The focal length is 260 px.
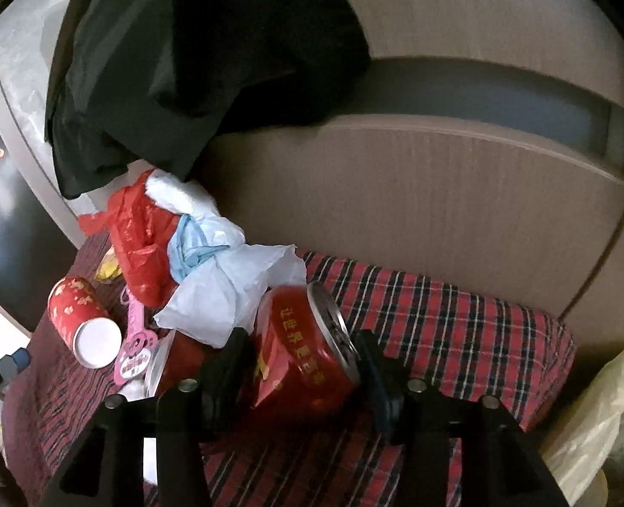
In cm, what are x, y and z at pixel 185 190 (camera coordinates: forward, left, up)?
(13.8, 7.3, 3.8)

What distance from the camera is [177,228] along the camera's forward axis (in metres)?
0.140

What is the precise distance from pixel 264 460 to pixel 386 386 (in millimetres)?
83

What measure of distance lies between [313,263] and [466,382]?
0.124 metres

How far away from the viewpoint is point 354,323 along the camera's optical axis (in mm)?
144

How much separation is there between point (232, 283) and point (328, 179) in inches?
2.87

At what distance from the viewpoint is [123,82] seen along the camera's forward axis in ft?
0.251

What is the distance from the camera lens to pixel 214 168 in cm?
17.3

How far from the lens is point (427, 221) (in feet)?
0.393

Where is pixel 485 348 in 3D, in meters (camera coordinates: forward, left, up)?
(0.107, -0.090, -0.047)

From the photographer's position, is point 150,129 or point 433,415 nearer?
point 433,415

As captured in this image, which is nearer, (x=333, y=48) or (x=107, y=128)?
(x=333, y=48)

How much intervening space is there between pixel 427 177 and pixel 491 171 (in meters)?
0.029

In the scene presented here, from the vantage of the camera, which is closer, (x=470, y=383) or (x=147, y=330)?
(x=470, y=383)

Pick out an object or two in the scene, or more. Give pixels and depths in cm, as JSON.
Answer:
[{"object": "red can", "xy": [303, 354], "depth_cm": 8.3}]

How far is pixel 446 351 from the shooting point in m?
0.115

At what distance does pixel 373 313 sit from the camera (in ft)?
0.472

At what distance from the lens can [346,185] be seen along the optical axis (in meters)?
0.131
